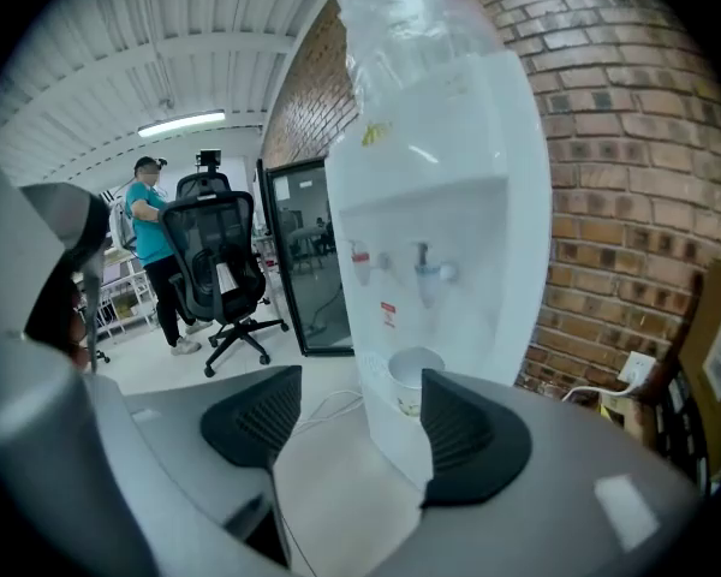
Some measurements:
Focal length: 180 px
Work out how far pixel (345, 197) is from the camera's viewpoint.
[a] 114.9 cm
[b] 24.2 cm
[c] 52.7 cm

b

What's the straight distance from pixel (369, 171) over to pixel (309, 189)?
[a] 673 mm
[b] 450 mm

a

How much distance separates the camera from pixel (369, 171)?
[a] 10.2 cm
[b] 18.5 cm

b

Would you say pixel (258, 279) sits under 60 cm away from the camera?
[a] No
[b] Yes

a

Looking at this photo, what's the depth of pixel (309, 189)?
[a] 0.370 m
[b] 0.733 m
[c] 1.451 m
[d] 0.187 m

b

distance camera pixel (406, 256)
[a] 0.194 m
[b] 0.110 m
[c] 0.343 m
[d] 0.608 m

a

